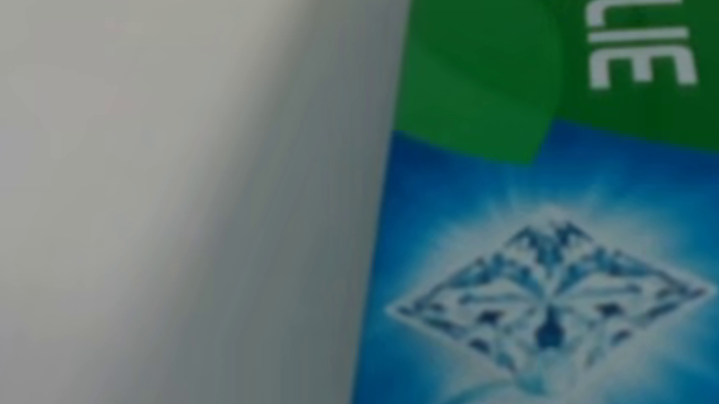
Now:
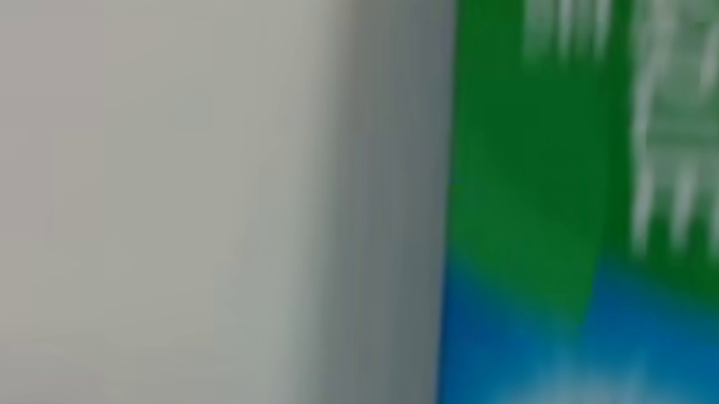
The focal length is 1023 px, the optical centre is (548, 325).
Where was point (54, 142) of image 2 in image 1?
[185, 77]
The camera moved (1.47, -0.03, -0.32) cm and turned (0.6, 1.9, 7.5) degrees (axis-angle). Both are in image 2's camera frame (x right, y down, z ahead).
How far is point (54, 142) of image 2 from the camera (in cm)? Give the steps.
Same point in image 1: (185, 77)
Lens distortion: small
Corrected for the turn = (185, 77) rotated by (-0.6, -1.9, -7.5) degrees = (118, 137)
Shift in x = 118 - 54 = 64 px
Pixels from centre = 118 - 548 = -430 px
Depth = (focal length × move right - pixels from centre × move ahead) / shift = (1023 × 1.47 - (-430) × (-0.32)) / 64 = (1503.81 - 137.6) / 64 = 1366.21 / 64 = 21.3 cm
